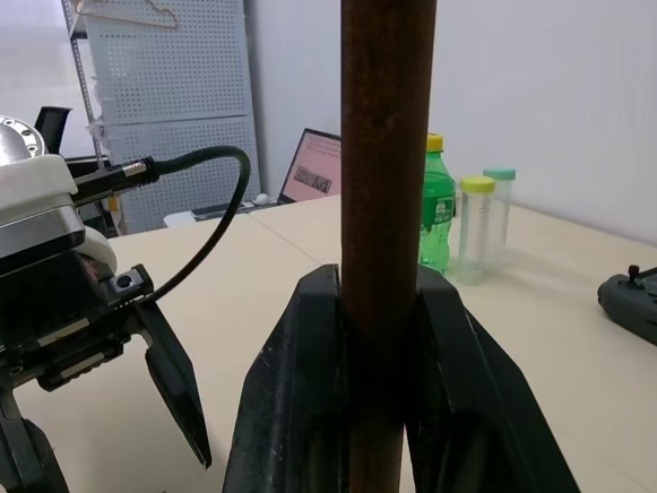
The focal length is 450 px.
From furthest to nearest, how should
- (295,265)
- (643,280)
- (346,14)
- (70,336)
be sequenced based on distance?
(295,265)
(643,280)
(70,336)
(346,14)

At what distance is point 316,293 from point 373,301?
1.0cm

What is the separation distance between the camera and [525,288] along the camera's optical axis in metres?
0.47

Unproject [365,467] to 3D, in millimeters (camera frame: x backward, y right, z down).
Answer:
(-80, 7, 39)

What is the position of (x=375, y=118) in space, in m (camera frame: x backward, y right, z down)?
(-0.061, 0.006, -0.018)

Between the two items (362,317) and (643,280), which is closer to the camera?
(362,317)

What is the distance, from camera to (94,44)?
1125 millimetres

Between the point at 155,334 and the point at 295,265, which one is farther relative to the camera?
the point at 295,265

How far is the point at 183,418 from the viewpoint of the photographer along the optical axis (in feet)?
0.60

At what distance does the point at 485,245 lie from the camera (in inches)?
18.46

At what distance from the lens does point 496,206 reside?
1.476 feet

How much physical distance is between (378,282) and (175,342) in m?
0.15

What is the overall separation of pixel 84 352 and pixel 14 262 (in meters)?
0.05

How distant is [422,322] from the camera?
7.0cm

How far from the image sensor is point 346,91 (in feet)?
0.20

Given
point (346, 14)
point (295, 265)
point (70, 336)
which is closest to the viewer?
point (346, 14)

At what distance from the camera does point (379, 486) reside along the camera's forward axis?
82mm

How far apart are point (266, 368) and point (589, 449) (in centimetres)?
28.8

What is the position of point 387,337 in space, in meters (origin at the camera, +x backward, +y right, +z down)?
(-0.071, 0.009, 0.015)

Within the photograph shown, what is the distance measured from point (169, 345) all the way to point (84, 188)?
0.07 m

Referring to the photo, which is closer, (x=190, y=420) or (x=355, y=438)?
(x=355, y=438)

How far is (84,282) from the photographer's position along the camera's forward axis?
6.68 inches
